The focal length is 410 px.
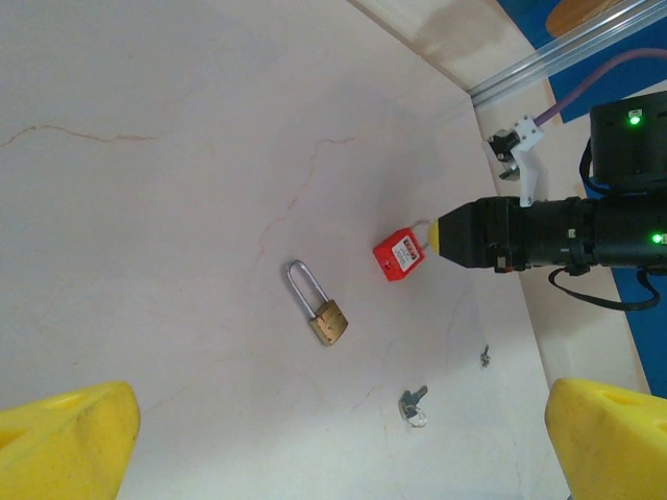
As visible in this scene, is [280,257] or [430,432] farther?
[430,432]

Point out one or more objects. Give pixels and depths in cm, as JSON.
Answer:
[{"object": "brass padlock", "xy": [326, 318], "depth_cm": 32.6}]

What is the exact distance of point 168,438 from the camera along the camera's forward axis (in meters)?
0.226

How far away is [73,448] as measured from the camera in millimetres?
74

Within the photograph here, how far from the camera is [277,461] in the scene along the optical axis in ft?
0.890

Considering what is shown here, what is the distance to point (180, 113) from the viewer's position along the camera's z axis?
29.2 cm

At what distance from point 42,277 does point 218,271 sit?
10.1 cm

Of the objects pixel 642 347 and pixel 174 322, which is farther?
pixel 642 347

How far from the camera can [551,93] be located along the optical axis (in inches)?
29.79

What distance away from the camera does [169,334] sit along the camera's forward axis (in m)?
0.243

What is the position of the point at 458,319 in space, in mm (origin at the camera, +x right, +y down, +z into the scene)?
(154, 87, 508)

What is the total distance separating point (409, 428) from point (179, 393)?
0.754 feet

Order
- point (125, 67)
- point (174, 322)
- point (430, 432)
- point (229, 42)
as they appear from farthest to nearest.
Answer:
point (430, 432) → point (229, 42) → point (125, 67) → point (174, 322)

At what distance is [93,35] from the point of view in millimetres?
260

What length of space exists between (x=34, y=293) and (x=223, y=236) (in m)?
0.118

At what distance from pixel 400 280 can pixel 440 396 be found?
0.424ft

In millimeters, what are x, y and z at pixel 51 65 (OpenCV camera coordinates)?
(-164, -107, 236)

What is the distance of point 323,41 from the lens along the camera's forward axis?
1.510 ft
